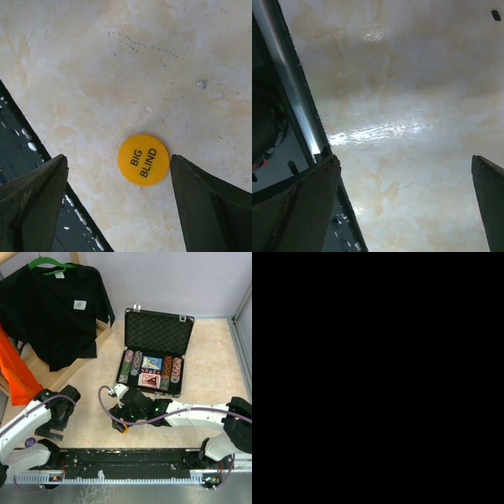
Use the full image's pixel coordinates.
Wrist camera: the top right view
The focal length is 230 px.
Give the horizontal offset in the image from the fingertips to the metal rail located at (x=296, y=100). left 8.8 centimeters
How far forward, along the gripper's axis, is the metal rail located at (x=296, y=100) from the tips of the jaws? 5.4 centimeters
